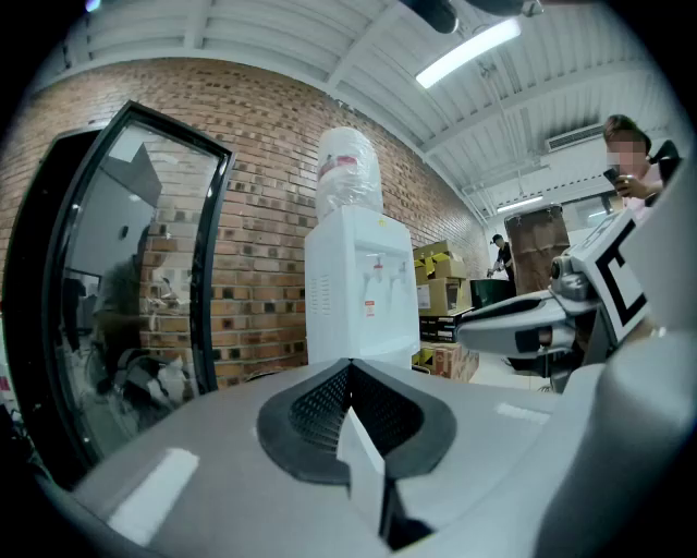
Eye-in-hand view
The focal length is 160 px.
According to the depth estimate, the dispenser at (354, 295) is 38 cm from the camera.
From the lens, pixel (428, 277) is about 97 cm away.
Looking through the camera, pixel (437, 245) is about 94 cm away.
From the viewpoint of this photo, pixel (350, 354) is 35 cm away.
